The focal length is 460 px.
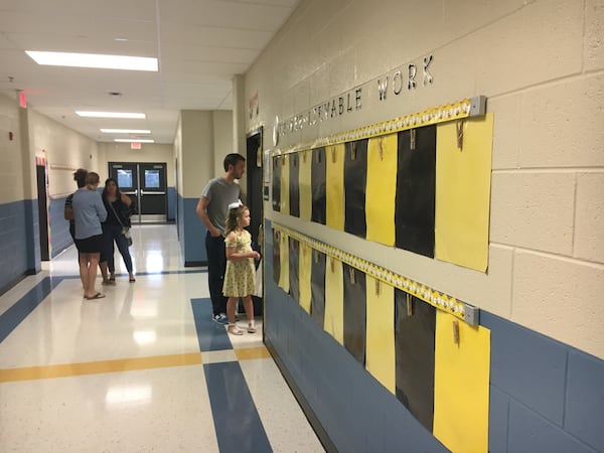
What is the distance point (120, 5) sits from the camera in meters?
2.98

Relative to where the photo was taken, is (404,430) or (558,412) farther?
(404,430)

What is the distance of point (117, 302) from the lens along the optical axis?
5.19 meters

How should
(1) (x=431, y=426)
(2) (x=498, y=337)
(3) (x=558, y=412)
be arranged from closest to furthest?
1. (3) (x=558, y=412)
2. (2) (x=498, y=337)
3. (1) (x=431, y=426)

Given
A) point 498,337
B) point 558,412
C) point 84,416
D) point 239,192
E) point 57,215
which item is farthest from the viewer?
point 57,215

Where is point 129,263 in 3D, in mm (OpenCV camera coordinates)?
(-2317, 493, 6219)

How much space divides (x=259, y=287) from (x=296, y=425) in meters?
1.71

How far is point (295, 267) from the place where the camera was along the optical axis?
295 centimetres

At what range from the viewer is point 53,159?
8.81 m

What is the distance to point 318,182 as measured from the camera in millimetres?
2453

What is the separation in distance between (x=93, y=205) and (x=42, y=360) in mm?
2140

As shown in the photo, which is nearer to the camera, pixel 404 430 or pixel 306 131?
pixel 404 430

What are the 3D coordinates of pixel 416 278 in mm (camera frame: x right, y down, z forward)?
(381, 173, 1544)

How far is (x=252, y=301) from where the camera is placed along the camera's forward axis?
4.49 m

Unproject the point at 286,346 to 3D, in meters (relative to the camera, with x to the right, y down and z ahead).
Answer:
(-0.11, 0.84, 3.24)

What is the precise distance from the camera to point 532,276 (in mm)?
1056

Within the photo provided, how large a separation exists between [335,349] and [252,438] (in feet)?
2.32

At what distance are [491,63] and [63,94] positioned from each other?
617 centimetres

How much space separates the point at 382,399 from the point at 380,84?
1.22 meters

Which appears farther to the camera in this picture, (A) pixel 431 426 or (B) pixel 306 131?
(B) pixel 306 131

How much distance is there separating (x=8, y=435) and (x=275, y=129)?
251 centimetres

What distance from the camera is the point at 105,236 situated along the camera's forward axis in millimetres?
6047

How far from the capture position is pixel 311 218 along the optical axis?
2.59m
